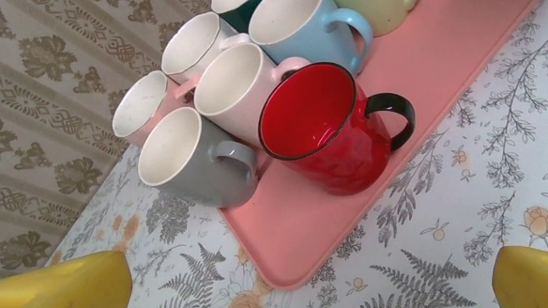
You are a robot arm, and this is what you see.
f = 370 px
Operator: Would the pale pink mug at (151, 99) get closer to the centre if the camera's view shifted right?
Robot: No.
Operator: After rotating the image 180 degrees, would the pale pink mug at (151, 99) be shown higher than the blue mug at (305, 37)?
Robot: Yes.
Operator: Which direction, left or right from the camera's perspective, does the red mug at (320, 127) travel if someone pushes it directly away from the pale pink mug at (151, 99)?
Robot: Right.
